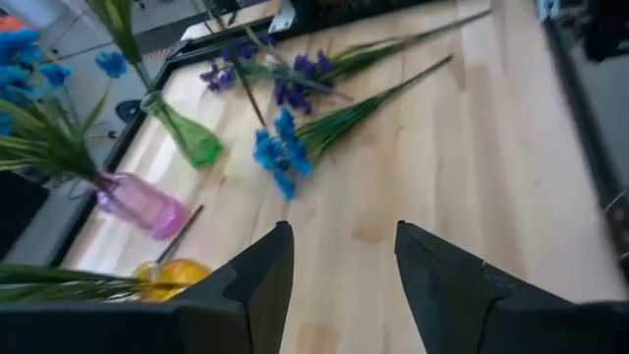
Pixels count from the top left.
Question: How far away does the blue sprig located at column 280, row 155 sit from the point where this was shot?
Options: 0.89m | 1.88m | 0.42m | 3.97m
Answer: 0.42m

Question: What's the distance from my viewpoint to point column 301, row 30?
Options: 0.62m | 0.18m | 0.41m | 0.28m
Answer: 0.62m

Question: Judging by depth only, is point column 364, row 226 nearer to the viewer than point column 283, row 156?
Options: Yes | No
Answer: Yes

Question: Estimate the real-world distance between the blue sprig located at column 280, row 155 and point column 220, row 26.
Options: 0.52m | 0.29m
Answer: 0.52m

